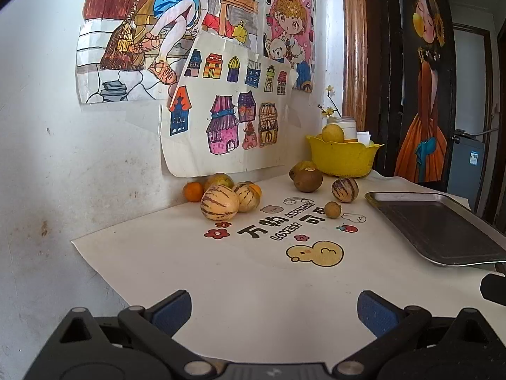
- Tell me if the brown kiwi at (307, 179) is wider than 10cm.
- No.
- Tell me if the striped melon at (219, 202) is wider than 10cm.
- No.
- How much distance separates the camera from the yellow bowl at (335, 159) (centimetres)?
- 62.7cm.
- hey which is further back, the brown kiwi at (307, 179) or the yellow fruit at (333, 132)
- The yellow fruit.
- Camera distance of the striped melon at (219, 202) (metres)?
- 0.334m.
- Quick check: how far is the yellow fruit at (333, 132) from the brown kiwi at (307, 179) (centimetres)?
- 17.8cm.
